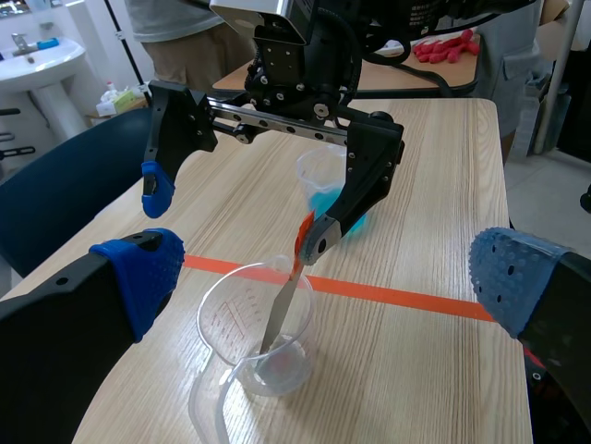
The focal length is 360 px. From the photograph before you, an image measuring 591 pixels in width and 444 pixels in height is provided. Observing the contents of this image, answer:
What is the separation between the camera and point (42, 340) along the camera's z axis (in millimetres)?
68

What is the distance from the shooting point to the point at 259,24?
0.675 feet

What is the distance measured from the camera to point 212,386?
0.256 metres

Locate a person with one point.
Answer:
(186, 38)

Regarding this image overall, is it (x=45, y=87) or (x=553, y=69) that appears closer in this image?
(x=553, y=69)

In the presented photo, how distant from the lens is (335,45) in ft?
0.815

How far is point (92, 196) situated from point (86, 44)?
1.881 m

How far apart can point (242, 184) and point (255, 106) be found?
1.100 ft

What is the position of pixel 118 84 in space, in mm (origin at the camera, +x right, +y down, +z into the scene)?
(-1116, -898, 2241)

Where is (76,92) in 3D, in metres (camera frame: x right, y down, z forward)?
(-1.358, -0.838, 2.201)

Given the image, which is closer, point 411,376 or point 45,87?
point 411,376

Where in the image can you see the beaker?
(263, 347)

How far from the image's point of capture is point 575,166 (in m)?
1.702

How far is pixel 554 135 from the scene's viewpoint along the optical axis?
1.754 metres

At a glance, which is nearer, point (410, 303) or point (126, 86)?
point (410, 303)

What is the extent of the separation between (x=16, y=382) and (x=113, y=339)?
0.023 meters

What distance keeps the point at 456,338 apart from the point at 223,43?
125.9 cm

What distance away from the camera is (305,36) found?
0.678 ft

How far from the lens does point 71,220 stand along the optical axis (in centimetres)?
62.7
